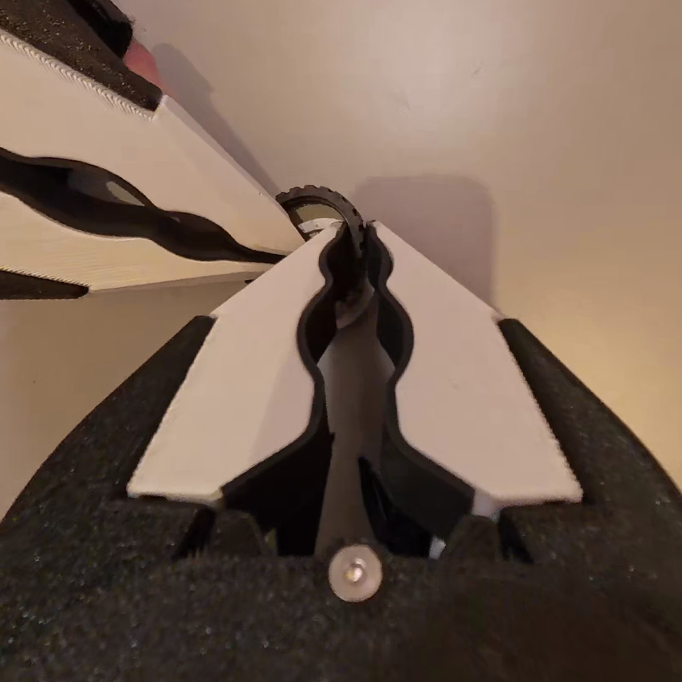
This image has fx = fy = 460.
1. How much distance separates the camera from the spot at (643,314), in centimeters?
13.0
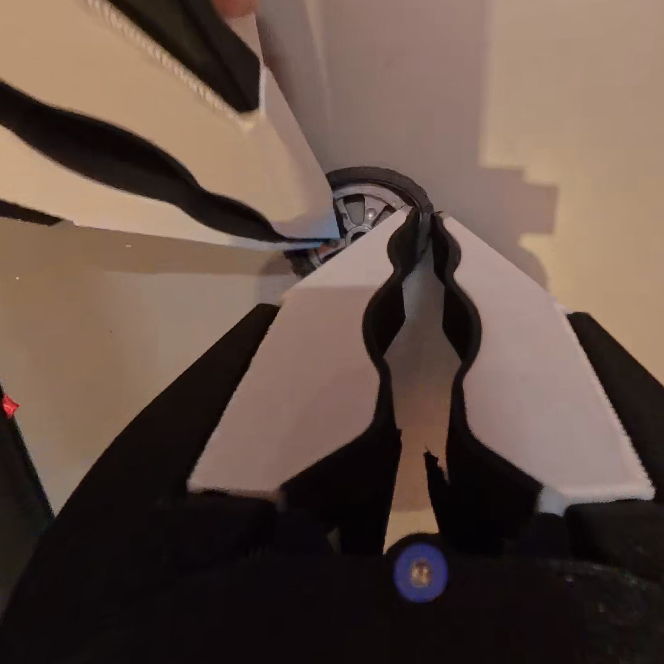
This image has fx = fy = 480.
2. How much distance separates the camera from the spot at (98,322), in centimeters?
20.0
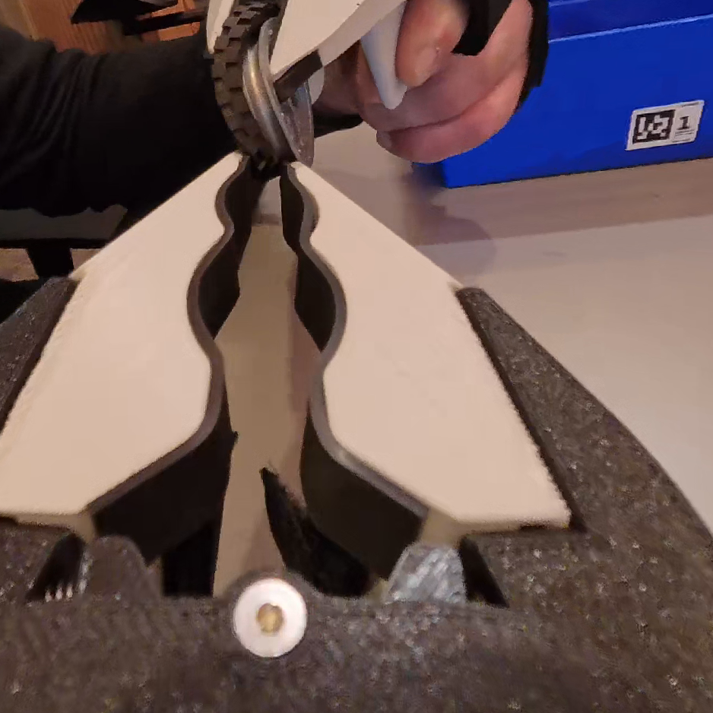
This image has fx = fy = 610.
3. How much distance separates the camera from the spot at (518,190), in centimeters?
41.5
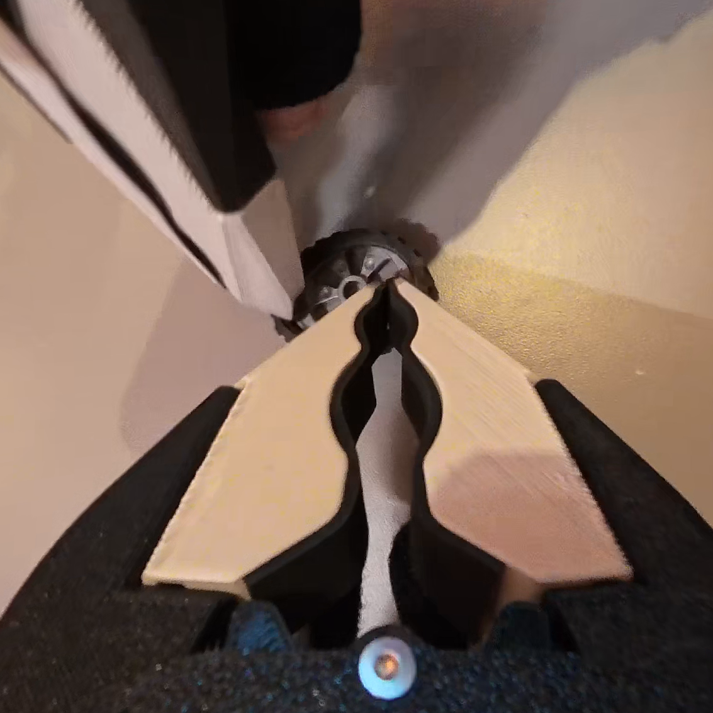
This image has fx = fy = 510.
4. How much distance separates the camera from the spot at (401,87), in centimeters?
16.0
